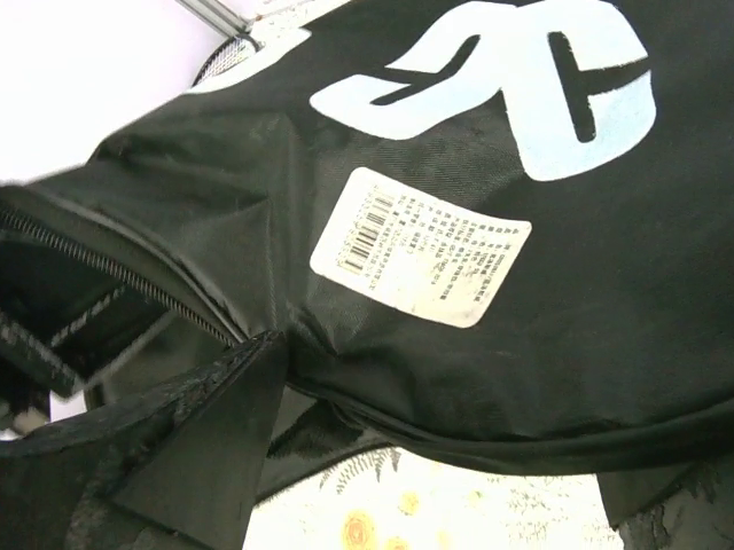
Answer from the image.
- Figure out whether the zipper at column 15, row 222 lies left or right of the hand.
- Left, that's it.
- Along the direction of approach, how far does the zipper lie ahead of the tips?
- Something like 34 mm.
